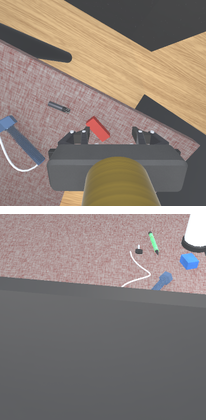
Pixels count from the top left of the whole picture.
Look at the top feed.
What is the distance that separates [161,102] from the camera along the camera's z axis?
107.7cm

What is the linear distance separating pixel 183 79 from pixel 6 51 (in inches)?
47.50

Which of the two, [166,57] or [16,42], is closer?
[16,42]

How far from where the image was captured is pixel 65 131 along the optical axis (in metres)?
0.251

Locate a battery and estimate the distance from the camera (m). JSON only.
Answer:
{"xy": [59, 107], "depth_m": 0.224}

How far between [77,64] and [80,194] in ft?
3.100

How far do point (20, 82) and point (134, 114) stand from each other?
0.776ft

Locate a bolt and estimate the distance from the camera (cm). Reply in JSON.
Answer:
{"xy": [20, 138], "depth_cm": 23.5}

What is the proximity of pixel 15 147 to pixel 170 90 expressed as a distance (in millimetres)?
1154

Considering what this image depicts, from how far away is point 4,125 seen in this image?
218 millimetres

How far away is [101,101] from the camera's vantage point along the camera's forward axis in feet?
0.749

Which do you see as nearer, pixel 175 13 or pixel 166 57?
pixel 175 13

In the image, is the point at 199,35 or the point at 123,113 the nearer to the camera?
the point at 123,113

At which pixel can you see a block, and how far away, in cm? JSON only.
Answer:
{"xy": [97, 128], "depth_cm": 23.1}

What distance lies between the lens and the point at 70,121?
9.58 inches

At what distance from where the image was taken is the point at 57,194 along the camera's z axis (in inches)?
12.19

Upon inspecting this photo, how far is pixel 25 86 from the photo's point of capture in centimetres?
22.4

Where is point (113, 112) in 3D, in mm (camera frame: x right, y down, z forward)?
(22, 20, 235)

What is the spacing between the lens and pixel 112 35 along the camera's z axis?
3.041 feet

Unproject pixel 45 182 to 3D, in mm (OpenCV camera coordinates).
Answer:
(-151, 208, 297)
